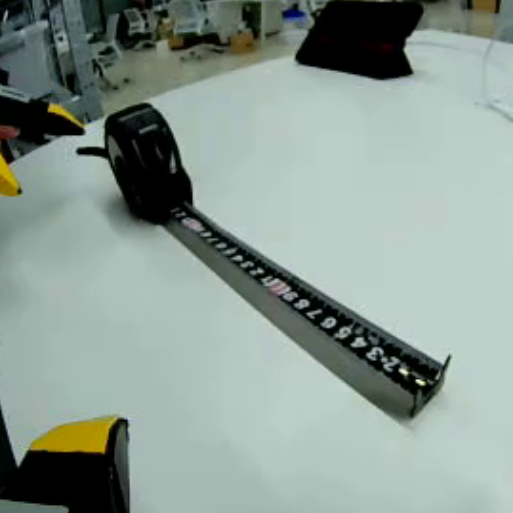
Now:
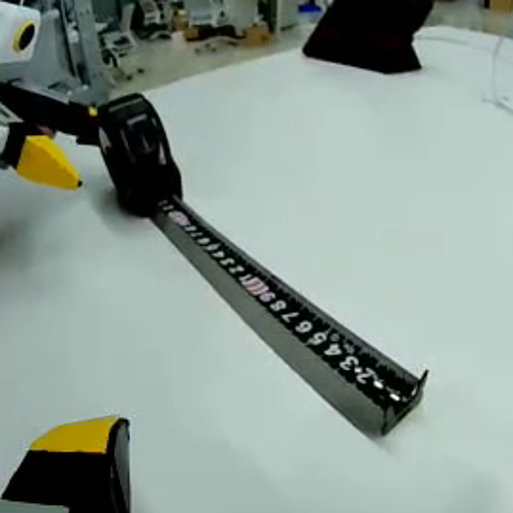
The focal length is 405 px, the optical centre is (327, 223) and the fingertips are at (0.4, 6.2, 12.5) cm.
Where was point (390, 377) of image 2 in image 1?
[415, 365]
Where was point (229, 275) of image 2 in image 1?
[251, 277]
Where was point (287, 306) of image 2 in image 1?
[310, 304]
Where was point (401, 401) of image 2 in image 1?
[427, 385]
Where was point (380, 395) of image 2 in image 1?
[407, 381]
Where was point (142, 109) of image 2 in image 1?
[152, 119]
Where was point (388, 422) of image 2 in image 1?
[416, 405]
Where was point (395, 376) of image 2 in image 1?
[420, 363]
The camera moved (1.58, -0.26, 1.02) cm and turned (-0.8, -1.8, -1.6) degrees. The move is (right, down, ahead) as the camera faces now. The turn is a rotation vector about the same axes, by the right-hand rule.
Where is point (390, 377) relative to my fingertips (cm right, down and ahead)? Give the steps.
Match in image 1: (415, 365)
Lens distortion: small
Without the rotation = (415, 365) rotated by (0.8, 1.8, 1.6) degrees = (424, 362)
Shift in x = 424 - 390 = 34 px
Pixels from centre = 424 - 327 = 97 px
Depth = (focal length × move right - pixels from centre × move ahead) / shift = (405 × 1.58 - 97 × 1.02) / 34 = (639.9 - 98.94) / 34 = 540.96 / 34 = 15.9 cm
Right of the camera ≈ 2.6 cm
Down from the camera ≈ 6.4 cm
From the fingertips = (right, down, depth) - fingertips = (2.6, 6.4, 15.9) - (0.4, 6.2, 12.5) = (2.2, 0.2, 3.4) cm
Would closing now pinch that exact spot? no
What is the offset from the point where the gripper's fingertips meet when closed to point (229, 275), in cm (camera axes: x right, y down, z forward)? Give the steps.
Match in image 1: (251, 277)
Lens distortion: small
Without the rotation = (251, 277) rotated by (0.8, 1.8, 1.6) degrees = (263, 269)
Shift in x = 263 - 229 = 34 px
Pixels from centre = 263 - 327 = -64 px
Depth = (focal length × move right - pixels from centre × move ahead) / shift = (405 × 1.58 - (-64) × 1.02) / 34 = (639.9 - (-65.28)) / 34 = 705.18 / 34 = 20.7 cm
Right of the camera = (x - centre x) × depth / focal length = (229 - 327) × 20.7 / 405 = -5.0 cm
Down from the camera = (y - centre y) × depth / focal length = (275 - 223) × 20.7 / 405 = 2.7 cm
From the fingertips = (right, down, depth) - fingertips = (-5.0, 2.7, 20.7) - (0.4, 6.2, 12.5) = (-5.4, -3.5, 8.2) cm
Would closing now pinch that exact spot? no
